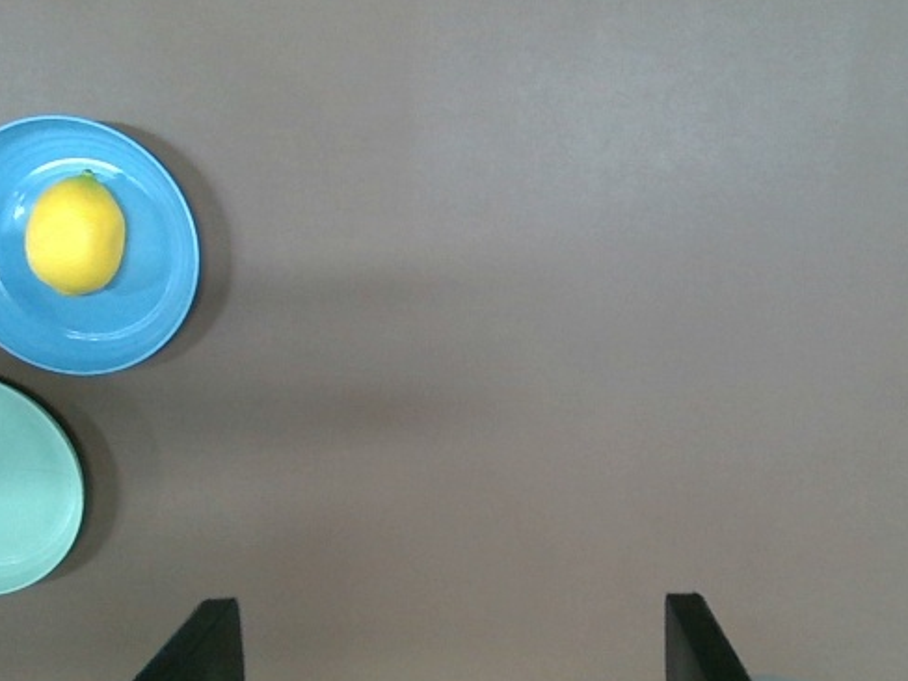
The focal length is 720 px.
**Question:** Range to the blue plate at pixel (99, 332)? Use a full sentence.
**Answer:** Seen from the camera, the blue plate at pixel (99, 332) lies at a depth of 579 mm.

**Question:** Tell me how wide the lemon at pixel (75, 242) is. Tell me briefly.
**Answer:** The width of the lemon at pixel (75, 242) is 73 mm.

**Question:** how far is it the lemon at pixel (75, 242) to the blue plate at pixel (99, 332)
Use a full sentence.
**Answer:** The distance from the lemon at pixel (75, 242) to the blue plate at pixel (99, 332) is 94 mm.

